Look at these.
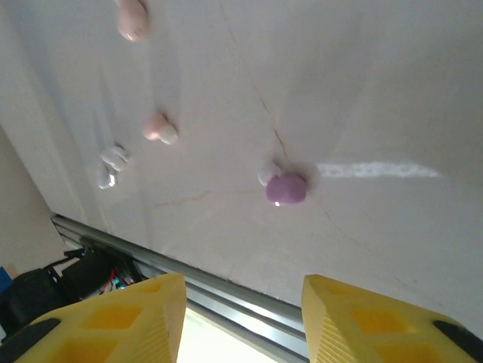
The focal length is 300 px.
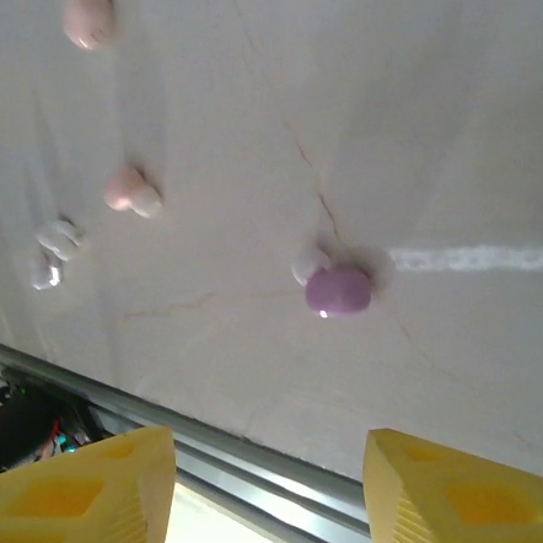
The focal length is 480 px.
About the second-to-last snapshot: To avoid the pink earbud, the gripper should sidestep right.
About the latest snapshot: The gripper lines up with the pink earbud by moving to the left.
